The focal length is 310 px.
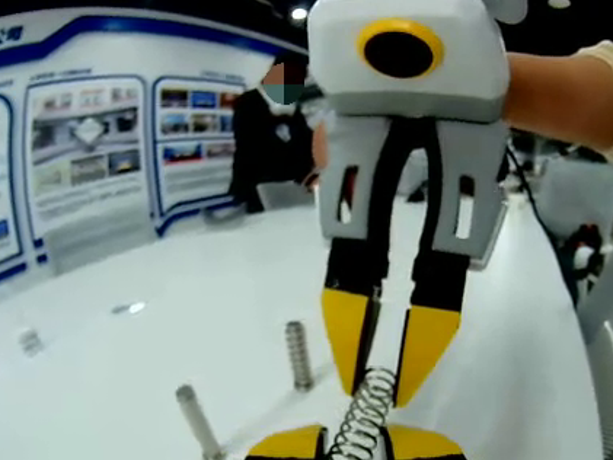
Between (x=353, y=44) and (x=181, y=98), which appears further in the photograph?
(x=181, y=98)

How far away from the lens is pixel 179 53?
6.673 ft

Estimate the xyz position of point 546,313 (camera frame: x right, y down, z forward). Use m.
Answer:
(0.282, 0.088, 0.273)

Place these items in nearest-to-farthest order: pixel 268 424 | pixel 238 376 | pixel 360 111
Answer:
1. pixel 360 111
2. pixel 268 424
3. pixel 238 376

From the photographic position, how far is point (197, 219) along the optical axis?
2315mm

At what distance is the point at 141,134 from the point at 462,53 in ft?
7.53

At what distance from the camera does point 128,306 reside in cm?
43.2

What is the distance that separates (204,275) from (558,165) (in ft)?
4.99

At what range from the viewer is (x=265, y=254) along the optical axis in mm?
654

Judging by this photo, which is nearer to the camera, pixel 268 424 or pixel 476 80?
pixel 476 80

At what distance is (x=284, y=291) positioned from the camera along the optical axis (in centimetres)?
43.0

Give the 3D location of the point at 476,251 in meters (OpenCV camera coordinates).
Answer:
(0.064, 0.006, 0.104)

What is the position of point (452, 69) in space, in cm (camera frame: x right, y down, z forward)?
(4.6, -5.6, 8.6)

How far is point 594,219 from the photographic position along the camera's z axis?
0.87m

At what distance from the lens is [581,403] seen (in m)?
0.13

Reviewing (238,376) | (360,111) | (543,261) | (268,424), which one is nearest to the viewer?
(360,111)

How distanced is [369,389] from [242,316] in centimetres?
27.2

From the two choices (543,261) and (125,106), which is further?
(125,106)

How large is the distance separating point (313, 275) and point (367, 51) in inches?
16.56

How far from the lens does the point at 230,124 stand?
2.50 metres

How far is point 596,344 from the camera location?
208 mm

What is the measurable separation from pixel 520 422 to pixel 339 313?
160mm

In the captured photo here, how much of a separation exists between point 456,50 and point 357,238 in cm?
8.2
